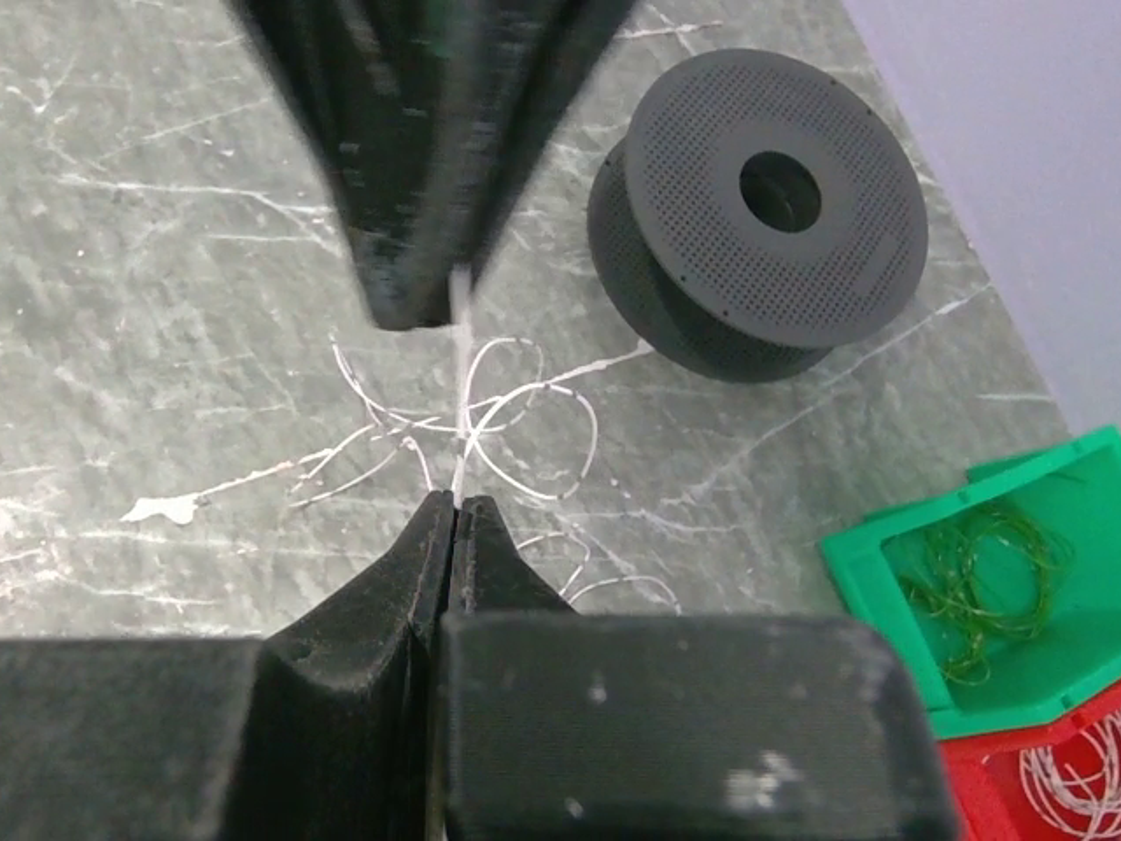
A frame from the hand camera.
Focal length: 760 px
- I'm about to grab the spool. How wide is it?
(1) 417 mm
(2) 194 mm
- (2)
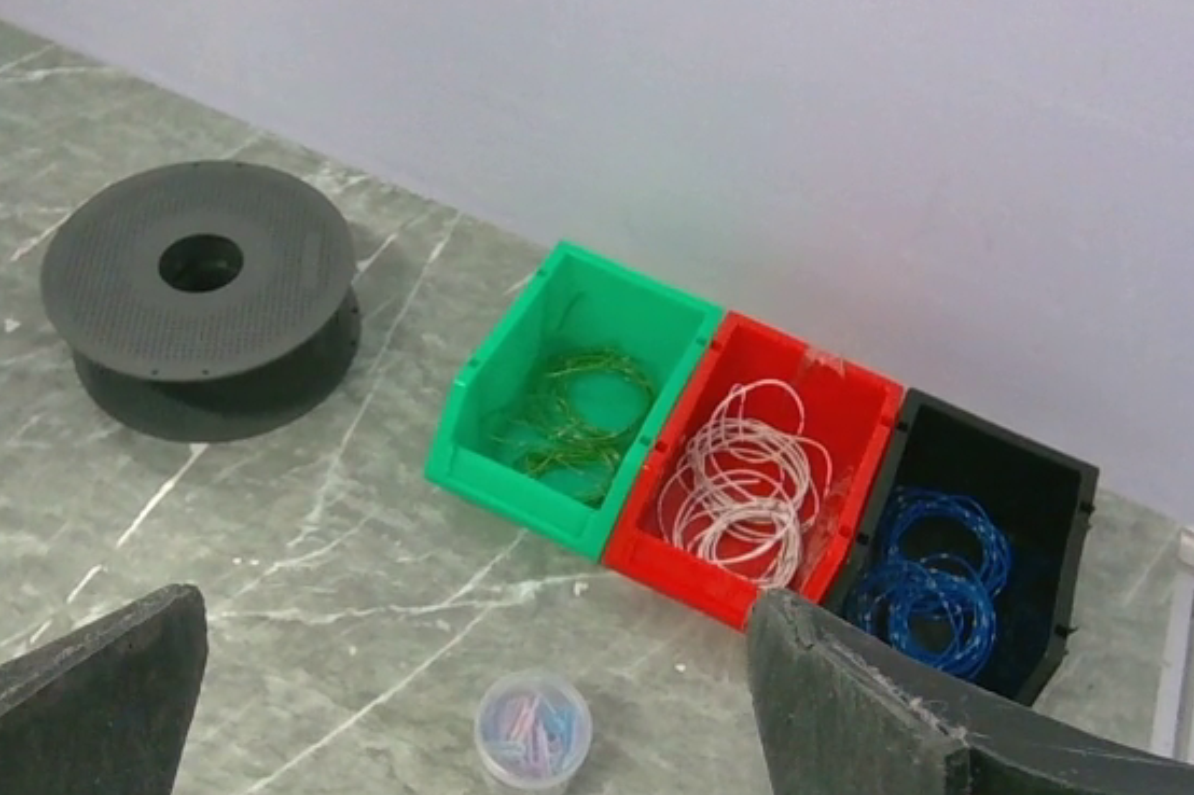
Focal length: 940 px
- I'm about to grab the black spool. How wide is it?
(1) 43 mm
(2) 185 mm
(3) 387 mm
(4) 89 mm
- (2)
